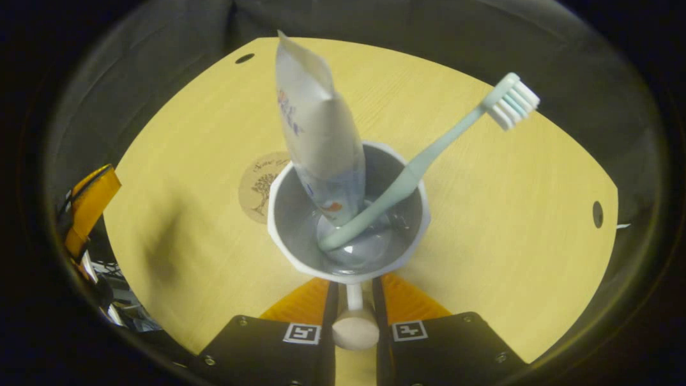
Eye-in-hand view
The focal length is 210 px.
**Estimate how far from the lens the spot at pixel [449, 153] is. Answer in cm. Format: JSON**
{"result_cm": 20.1}

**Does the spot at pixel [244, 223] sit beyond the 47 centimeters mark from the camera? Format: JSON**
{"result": false}

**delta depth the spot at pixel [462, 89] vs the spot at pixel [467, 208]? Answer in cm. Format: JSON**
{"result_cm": 6.6}

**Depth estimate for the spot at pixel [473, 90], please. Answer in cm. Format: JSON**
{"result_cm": 23.9}

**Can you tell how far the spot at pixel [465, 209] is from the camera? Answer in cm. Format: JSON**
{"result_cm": 17.5}

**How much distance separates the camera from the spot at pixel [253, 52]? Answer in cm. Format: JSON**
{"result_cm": 34.7}

